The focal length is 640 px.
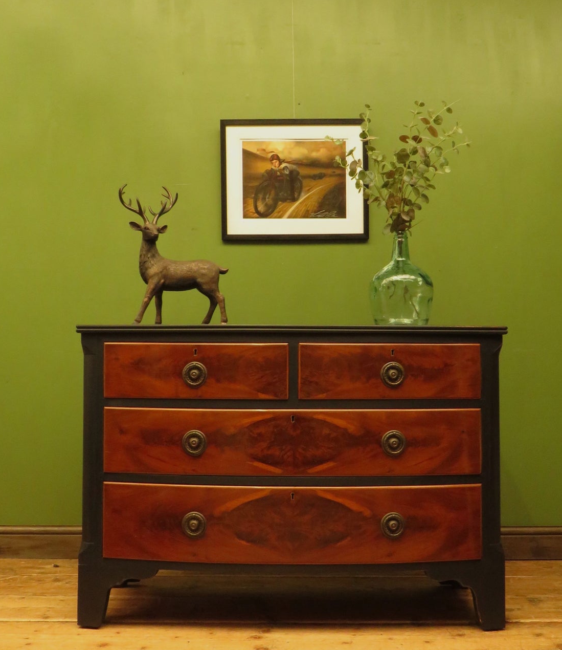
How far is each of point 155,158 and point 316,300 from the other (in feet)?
2.78

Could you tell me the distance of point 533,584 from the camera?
2.14 m

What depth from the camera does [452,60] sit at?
101 inches

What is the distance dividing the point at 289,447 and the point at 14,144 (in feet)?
5.61

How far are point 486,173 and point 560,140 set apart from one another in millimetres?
323

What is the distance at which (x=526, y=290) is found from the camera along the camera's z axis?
2.51 meters

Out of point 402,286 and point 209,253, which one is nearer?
point 402,286

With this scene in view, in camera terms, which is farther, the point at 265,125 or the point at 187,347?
the point at 265,125

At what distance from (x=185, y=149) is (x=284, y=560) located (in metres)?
1.62

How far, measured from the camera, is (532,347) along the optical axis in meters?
2.50

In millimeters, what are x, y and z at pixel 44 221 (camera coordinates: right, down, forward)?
(-935, -405, 2577)

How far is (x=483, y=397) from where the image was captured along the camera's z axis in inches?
72.4

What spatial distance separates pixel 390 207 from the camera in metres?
2.05

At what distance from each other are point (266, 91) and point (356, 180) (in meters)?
0.68

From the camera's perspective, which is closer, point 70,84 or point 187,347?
point 187,347

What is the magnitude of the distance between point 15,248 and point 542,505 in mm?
2320

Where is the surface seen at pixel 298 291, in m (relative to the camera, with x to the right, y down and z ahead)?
(0.07, -0.13, 2.53)

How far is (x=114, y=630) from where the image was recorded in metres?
1.80

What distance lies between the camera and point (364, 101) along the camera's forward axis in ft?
8.39

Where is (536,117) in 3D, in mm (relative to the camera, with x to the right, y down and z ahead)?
(1014, -819, 2549)

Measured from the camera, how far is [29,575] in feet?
7.51
